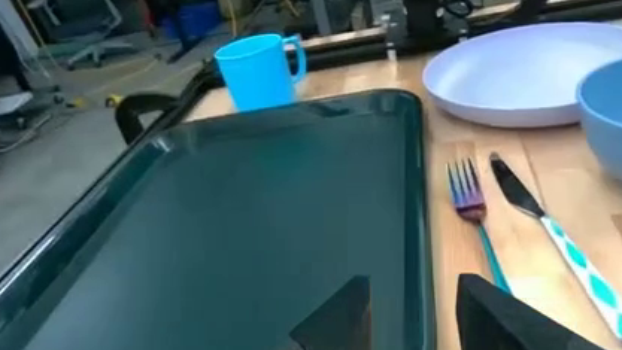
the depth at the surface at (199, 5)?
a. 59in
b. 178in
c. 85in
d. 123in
b
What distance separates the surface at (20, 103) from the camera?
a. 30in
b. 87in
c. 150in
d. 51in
c
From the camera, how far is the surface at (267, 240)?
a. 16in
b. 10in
a
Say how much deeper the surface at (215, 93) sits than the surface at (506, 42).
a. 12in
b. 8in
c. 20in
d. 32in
b
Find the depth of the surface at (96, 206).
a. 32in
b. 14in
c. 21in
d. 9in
c
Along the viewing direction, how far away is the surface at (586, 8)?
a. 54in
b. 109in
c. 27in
c
